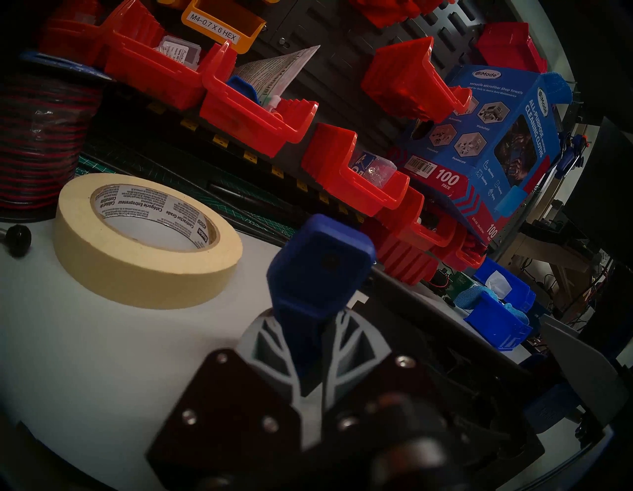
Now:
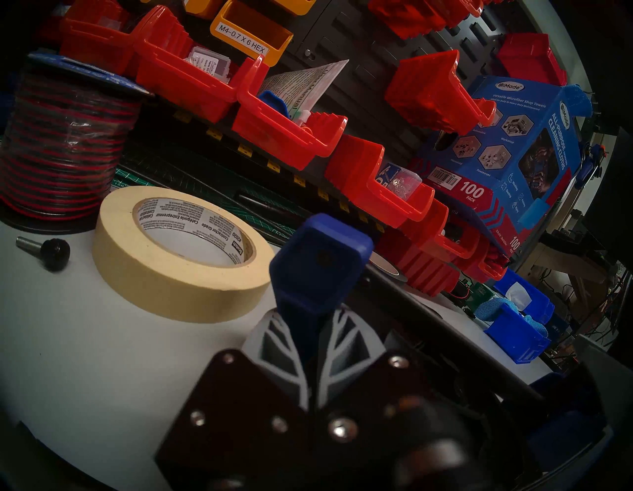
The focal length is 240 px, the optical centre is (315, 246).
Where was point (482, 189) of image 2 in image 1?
[457, 176]
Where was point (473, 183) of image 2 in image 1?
[449, 171]
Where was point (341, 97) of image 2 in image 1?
[314, 84]
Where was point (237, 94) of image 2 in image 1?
[203, 79]
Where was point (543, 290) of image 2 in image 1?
[524, 279]
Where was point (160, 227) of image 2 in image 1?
[123, 215]
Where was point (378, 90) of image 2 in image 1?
[354, 79]
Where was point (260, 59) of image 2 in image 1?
[227, 44]
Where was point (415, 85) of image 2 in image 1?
[390, 72]
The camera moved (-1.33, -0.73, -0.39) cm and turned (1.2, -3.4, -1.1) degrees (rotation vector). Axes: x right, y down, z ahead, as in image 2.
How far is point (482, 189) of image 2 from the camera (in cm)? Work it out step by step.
Same point in image 1: (457, 176)
Lens distortion: too large to triangulate
Depth by eye ≈ 30.4 cm
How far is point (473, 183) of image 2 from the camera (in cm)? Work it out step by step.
Same point in image 1: (449, 171)
Lens distortion: too large to triangulate
Depth by eye ≈ 31.7 cm
